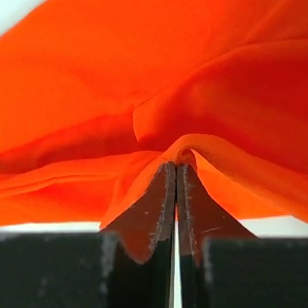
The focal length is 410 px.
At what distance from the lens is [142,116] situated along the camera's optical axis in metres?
0.339

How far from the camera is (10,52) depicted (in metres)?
0.411

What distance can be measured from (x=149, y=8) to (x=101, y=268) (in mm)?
282

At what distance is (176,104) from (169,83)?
0.057 ft

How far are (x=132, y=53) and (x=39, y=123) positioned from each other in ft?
0.492

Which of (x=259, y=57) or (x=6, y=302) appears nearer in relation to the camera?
(x=6, y=302)

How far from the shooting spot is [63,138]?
0.419 m

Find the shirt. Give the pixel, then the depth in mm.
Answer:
(227,46), 275 mm

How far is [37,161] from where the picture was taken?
462 mm

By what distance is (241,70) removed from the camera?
275 millimetres

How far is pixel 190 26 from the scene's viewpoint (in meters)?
0.283

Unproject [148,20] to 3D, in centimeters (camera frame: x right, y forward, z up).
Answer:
(-0.4, 30.2, 10.0)

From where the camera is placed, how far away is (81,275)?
0.041m

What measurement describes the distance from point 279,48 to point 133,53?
118 mm

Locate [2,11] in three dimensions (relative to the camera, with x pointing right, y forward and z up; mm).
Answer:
(-154, 420, 147)

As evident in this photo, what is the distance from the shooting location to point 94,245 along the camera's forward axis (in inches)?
1.67
